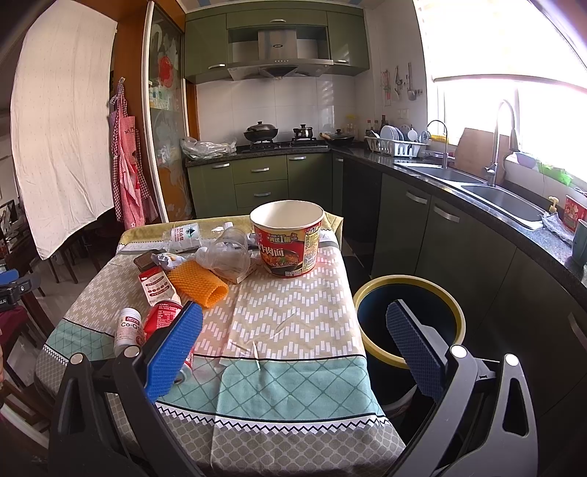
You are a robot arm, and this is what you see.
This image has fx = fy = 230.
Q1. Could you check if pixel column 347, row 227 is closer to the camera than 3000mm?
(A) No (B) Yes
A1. (B) Yes

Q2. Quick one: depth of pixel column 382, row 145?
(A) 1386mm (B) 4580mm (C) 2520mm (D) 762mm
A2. (A) 1386mm

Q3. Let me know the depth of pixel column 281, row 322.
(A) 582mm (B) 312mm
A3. (B) 312mm

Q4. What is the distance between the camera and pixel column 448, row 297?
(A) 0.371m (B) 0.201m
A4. (A) 0.371m

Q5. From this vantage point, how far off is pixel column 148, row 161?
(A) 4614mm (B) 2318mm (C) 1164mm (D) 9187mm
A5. (C) 1164mm

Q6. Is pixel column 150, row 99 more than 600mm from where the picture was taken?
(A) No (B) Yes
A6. (B) Yes

